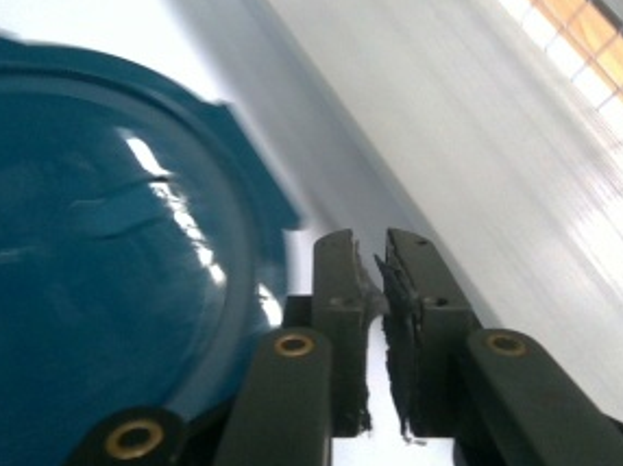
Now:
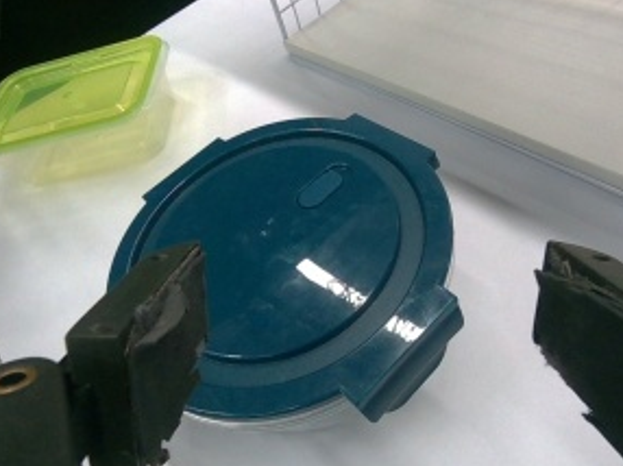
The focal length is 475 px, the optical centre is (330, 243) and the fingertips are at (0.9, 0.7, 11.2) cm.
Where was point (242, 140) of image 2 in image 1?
[43, 58]
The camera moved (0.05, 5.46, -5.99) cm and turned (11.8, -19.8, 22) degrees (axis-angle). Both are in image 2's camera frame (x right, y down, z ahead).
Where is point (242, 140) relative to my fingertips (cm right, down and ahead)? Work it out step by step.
Same point in image 1: (43, 58)
Lens distortion: small
Without the rotation = (43, 58) rotated by (-11.8, 19.8, -22) degrees = (216, 250)
Parallax in y = 250 - 140 = 110 px
Pixels from centre = 250 - 243 = 7 px
Depth = (focal length * move down - pixels from centre * move ahead) / parallax = (475 * 5.46 - 7 * (-5.99)) / 110 = (2593.5 - (-41.93)) / 110 = 2635.43 / 110 = 24.0 cm
Right of the camera = (x - centre x) * depth / focal length = (242 - 330) * 24.0 / 475 = -4.4 cm
Down from the camera = (y - centre y) * depth / focal length = (140 - 243) * 24.0 / 475 = -5.2 cm
Offset = (right, down, depth) - fingertips = (-4.4, -5.2, 24.0) - (0.9, 0.7, 11.2) = (-5.3, -5.9, 12.8) cm
Between the fingers? no
